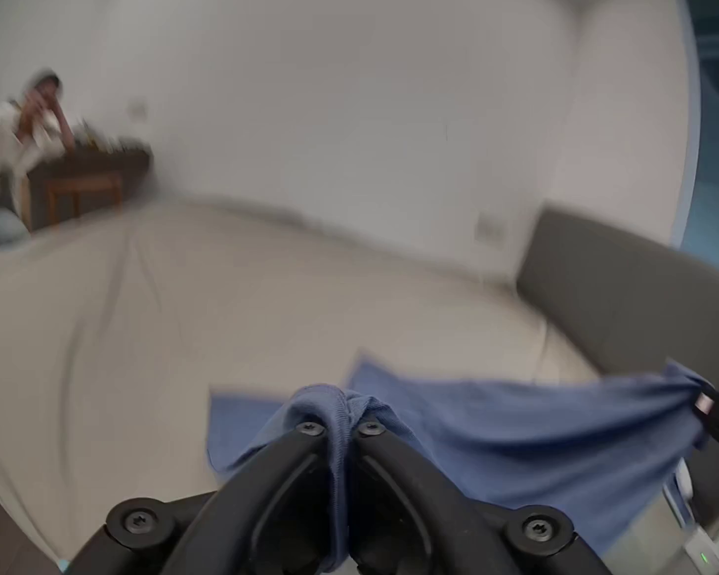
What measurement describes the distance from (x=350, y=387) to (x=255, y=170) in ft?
4.232

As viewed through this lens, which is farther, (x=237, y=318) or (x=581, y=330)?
(x=581, y=330)

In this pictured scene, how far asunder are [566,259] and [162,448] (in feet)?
4.820

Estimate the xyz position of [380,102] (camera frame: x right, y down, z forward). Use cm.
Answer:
(11.5, -91.1, 119.2)

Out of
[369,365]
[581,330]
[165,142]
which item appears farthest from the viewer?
[165,142]

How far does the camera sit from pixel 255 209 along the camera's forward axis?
1.414 meters

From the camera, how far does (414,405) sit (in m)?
0.440

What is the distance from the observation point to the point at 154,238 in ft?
2.573

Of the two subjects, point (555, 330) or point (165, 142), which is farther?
point (165, 142)

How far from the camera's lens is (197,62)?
1.070 meters

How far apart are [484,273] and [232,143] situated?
1.559 m

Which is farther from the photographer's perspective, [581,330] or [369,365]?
[581,330]

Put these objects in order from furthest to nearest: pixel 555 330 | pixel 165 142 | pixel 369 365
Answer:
pixel 165 142
pixel 555 330
pixel 369 365

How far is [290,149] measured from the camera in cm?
129.3

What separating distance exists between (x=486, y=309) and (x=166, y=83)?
208.6cm

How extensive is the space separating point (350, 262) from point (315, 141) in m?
0.681

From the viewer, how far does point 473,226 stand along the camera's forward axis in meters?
1.416

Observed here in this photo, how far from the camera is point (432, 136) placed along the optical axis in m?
1.252

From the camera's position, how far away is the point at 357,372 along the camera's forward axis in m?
0.507

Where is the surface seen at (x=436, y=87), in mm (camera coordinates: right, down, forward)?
(399, -998, 1148)

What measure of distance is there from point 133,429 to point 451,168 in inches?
59.96

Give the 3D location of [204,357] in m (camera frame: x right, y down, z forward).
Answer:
(-0.264, 0.121, 0.424)

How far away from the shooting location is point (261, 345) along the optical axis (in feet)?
1.664
